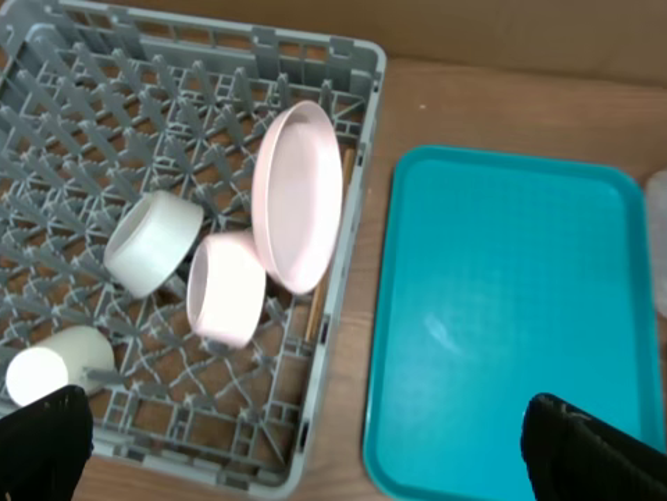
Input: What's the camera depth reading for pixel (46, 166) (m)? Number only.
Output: 0.531
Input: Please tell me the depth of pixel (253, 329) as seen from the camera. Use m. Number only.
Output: 0.415
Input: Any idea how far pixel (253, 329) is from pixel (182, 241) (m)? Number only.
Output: 0.110
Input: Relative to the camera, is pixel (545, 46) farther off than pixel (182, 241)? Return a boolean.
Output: True
